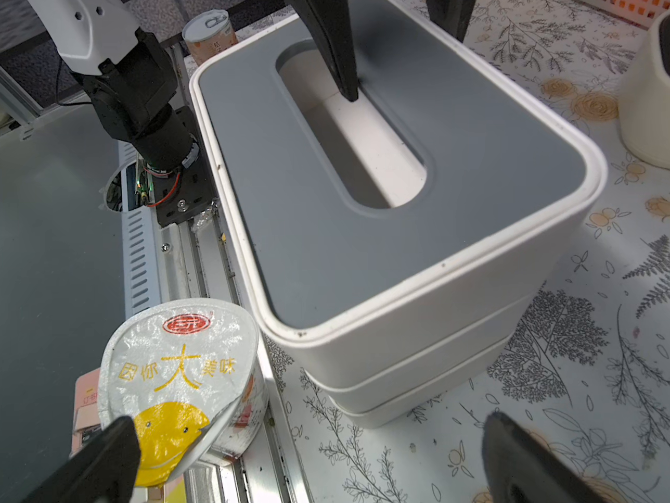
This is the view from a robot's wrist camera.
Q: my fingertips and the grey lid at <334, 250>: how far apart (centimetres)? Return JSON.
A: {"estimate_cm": 5.2}
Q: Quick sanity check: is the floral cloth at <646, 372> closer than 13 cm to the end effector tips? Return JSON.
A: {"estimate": false}
